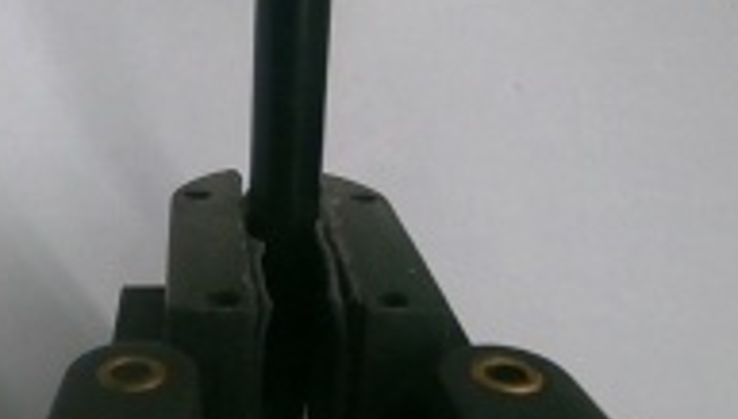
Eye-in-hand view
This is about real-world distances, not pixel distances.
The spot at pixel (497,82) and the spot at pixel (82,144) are 0.119 m apart.
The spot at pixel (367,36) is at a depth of 0.186 m.
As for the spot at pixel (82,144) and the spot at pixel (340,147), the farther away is the spot at pixel (340,147).
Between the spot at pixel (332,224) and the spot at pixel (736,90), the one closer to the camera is the spot at pixel (332,224).
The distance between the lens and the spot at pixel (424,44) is 0.200 m.
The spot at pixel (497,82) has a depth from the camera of 0.214 m.
